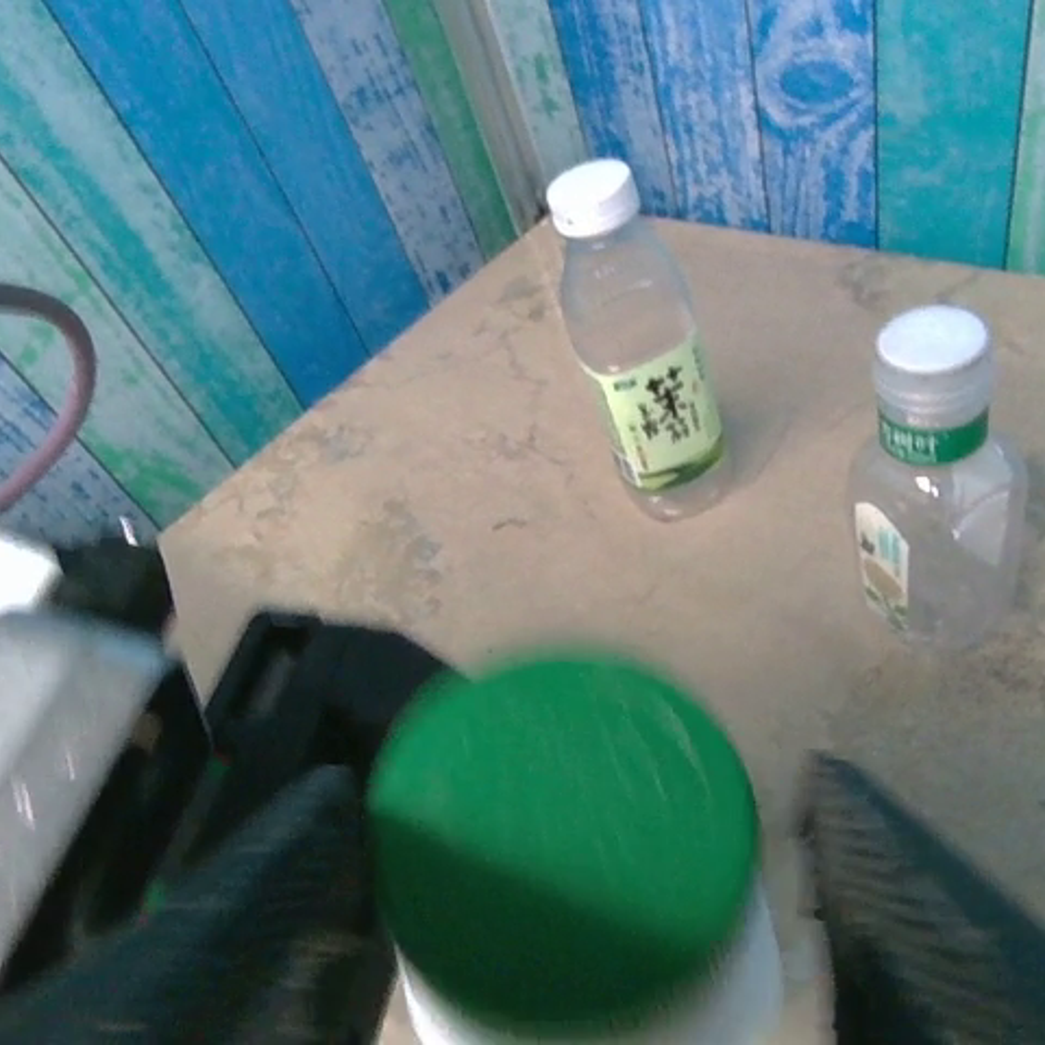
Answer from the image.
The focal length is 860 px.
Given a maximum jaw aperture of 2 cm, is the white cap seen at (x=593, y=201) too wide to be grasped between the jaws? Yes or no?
Yes.
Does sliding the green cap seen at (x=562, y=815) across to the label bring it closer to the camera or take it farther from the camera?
Farther.
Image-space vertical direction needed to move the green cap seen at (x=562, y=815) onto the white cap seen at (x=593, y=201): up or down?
Up.
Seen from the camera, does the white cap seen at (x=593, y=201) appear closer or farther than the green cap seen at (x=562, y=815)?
Farther.
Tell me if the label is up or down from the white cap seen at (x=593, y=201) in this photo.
Down.
